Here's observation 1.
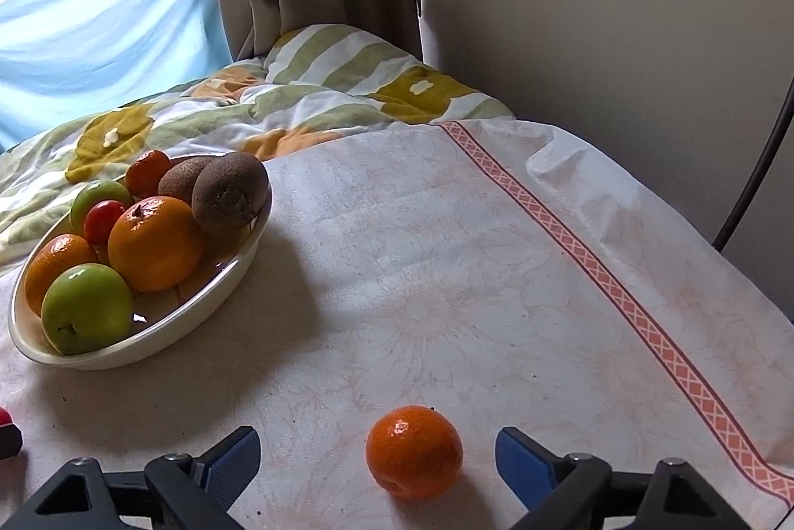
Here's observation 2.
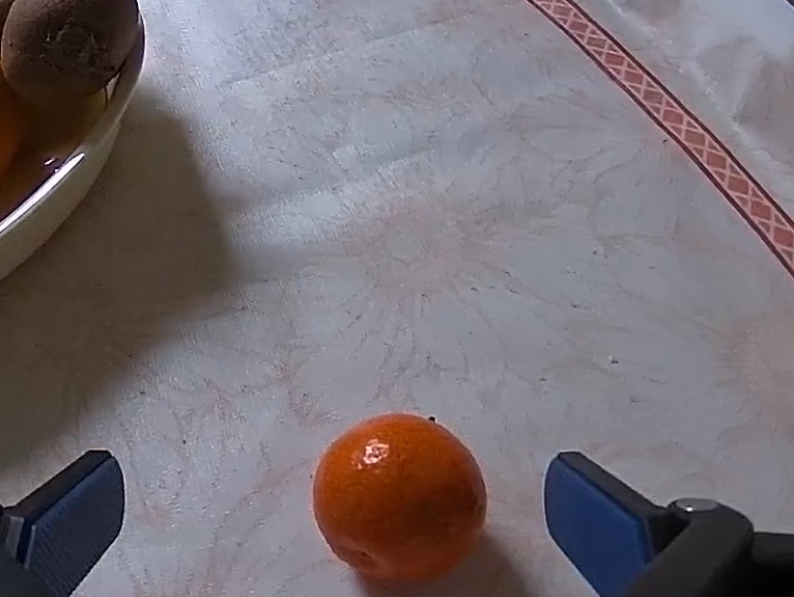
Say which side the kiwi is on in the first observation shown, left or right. left
